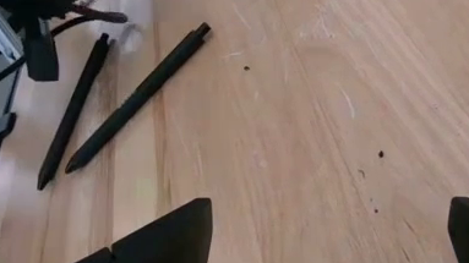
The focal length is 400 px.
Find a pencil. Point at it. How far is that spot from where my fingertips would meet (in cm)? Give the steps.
Where the fingertips would meet: pixel (330, 214), depth ≈ 10.9 cm
Pencil: pixel (190, 44), depth ≈ 25.2 cm
Forward = object depth − fingertip depth = 25.2 − 10.9 = 14.3 cm
Right of the fingertips ≈ -7.5 cm
Down from the fingertips ≈ -8.4 cm
Distance = √(forward² + right² + down²) = √(14.3² + (-7.5)² + (-8.4)²) = 18.2 cm
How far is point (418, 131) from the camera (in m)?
0.144
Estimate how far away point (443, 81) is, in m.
0.147
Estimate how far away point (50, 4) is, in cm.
29.5
